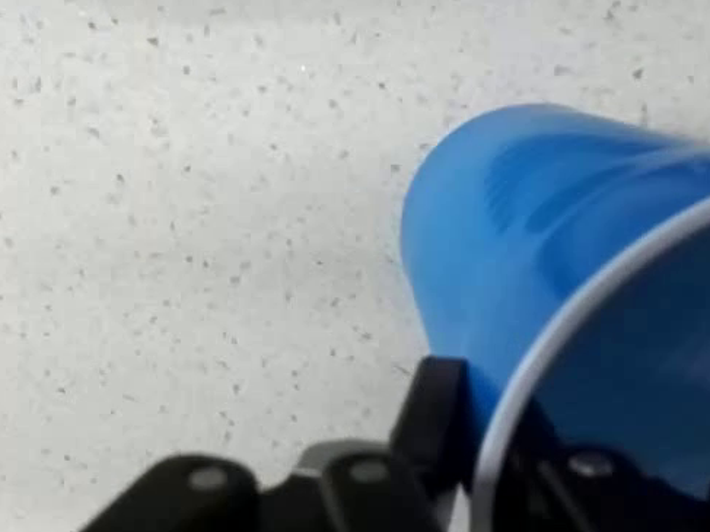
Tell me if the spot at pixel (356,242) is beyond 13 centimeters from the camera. yes
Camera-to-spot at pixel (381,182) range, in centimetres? 29.9 centimeters
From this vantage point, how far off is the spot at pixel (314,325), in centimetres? 32.0 centimeters
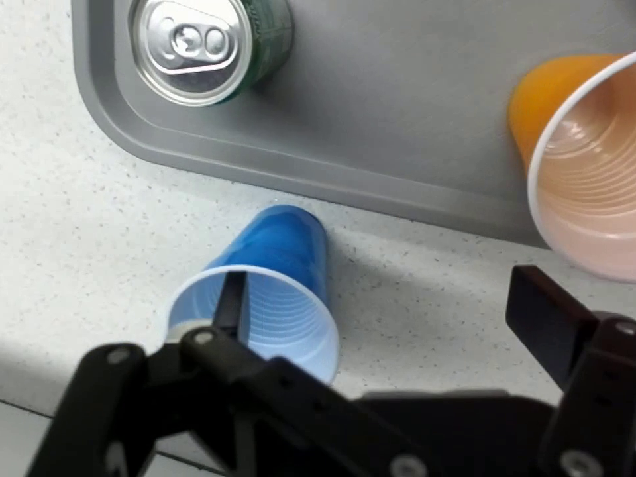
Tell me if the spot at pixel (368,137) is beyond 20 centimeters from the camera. yes
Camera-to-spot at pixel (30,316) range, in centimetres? 41.5 centimeters
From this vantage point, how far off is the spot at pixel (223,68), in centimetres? 19.9 centimeters
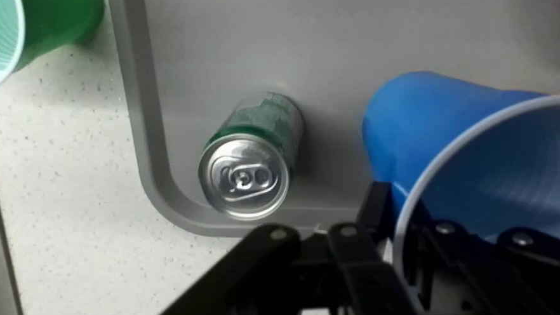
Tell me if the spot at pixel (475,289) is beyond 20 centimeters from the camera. no
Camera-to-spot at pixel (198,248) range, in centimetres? 42.0 centimeters
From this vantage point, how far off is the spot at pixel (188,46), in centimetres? 35.2 centimeters
